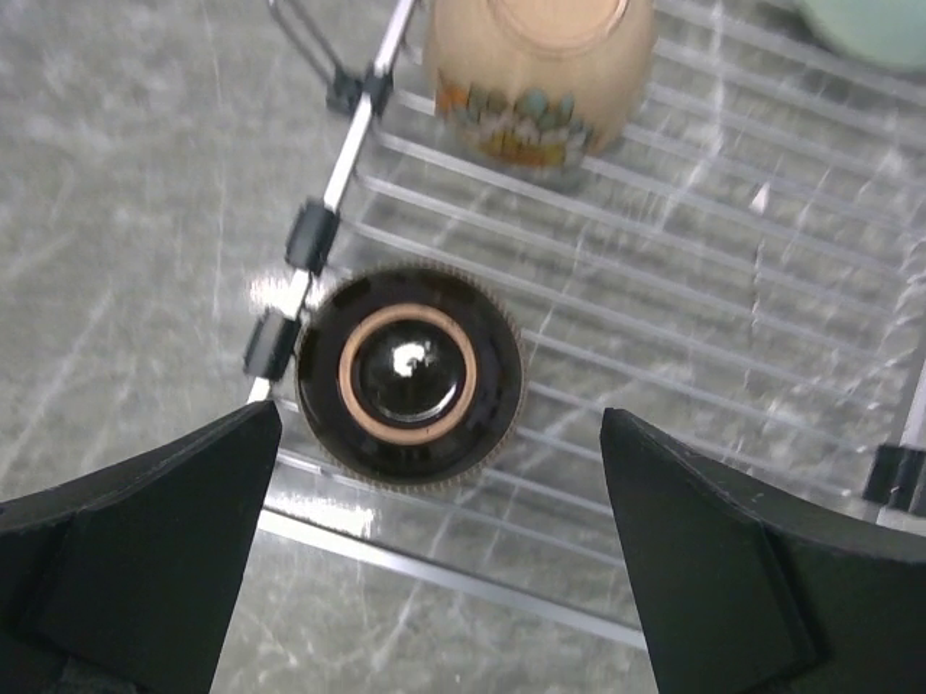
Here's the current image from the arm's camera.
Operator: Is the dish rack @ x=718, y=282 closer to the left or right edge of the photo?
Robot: right
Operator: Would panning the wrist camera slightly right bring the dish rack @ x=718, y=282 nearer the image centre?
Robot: yes
